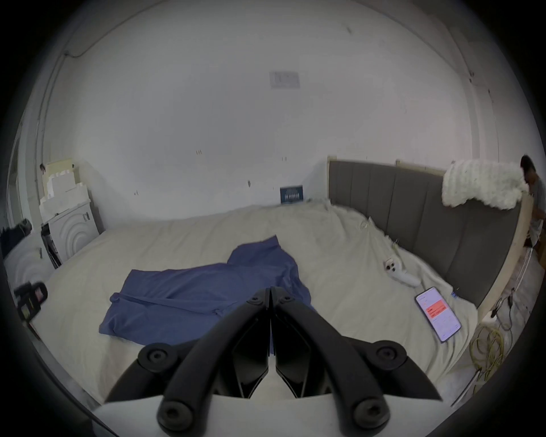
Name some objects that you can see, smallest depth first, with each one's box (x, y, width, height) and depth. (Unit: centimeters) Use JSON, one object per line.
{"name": "blue folded shirt", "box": [99, 236, 212, 109], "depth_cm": 35.4}
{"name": "white handheld device", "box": [384, 256, 37, 31], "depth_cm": 37.5}
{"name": "dark blue box", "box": [280, 185, 23, 19], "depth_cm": 121.6}

